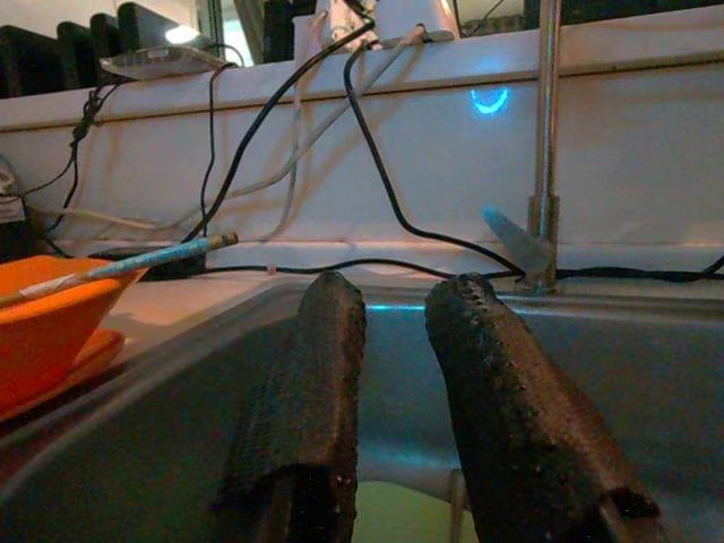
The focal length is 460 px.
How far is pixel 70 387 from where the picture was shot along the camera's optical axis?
256 millimetres

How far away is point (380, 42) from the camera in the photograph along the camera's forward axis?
433 mm

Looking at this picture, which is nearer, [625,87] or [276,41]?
[625,87]

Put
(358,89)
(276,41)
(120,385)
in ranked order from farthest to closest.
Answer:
(276,41)
(358,89)
(120,385)

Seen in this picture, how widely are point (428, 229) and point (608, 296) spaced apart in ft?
0.602

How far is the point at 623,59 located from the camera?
0.382 meters

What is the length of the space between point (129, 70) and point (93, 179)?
17.8 cm

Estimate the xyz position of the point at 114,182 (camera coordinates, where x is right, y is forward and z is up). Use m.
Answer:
(-0.330, 0.598, 0.113)

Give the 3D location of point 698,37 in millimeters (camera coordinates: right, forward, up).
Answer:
(270, 364, 186)

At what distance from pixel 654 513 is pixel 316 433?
0.043 metres

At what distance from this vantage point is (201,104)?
1.695 feet

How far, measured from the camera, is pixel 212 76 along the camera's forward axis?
1.645 ft

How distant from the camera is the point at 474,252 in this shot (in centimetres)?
46.2

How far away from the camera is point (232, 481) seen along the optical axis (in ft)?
0.187

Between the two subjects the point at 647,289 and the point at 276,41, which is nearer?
the point at 647,289

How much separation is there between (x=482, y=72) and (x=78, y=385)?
40.6 cm

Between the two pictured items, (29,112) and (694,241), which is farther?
(29,112)

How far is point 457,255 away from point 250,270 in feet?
0.794

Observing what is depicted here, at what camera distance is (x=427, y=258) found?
481mm

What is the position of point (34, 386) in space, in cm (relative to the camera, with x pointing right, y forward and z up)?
(-17.1, 23.4, -6.1)

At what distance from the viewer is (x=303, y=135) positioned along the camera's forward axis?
0.504m

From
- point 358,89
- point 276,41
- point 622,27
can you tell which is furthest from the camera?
point 276,41

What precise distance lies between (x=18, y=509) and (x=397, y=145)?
410mm
